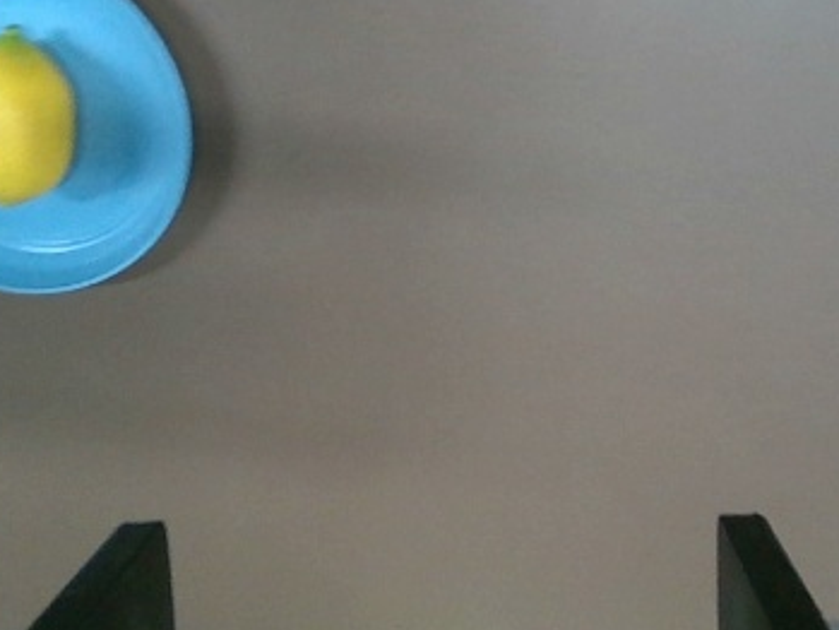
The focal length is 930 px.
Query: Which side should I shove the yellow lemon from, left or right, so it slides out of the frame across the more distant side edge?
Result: Left.
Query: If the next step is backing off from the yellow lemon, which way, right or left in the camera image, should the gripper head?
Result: Right.
